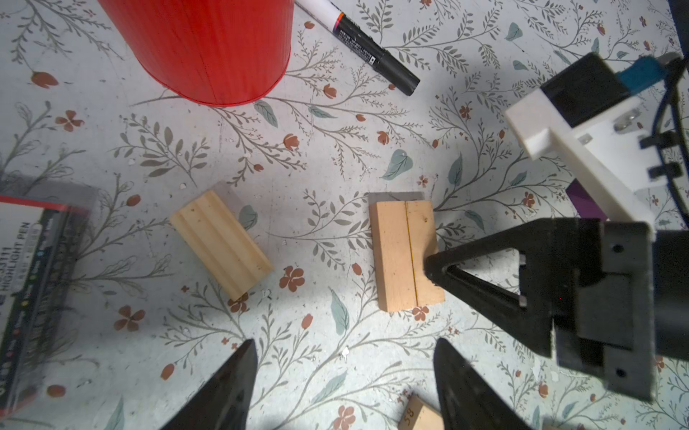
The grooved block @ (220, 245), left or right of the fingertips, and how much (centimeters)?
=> left: 7.3 cm
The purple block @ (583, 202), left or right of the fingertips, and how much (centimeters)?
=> right: 25.7 cm
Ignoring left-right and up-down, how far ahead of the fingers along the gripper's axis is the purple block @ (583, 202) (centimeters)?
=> around 17.2 cm
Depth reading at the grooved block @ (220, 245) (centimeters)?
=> around 14.5 cm
